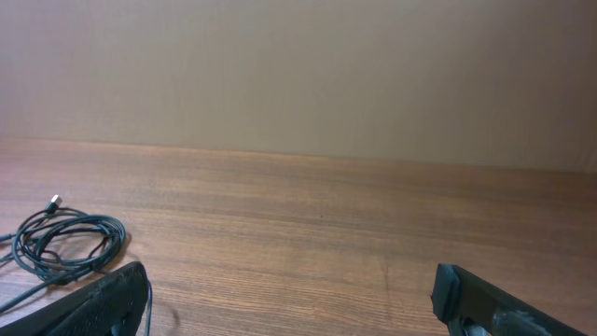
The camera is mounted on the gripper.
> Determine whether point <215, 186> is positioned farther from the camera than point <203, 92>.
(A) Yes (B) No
(B) No
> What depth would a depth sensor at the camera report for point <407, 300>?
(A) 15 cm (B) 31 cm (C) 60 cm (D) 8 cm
(B) 31 cm
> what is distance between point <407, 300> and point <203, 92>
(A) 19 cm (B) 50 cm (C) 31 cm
(B) 50 cm
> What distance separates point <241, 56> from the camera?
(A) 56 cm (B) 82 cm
(A) 56 cm
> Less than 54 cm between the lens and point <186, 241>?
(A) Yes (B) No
(A) Yes
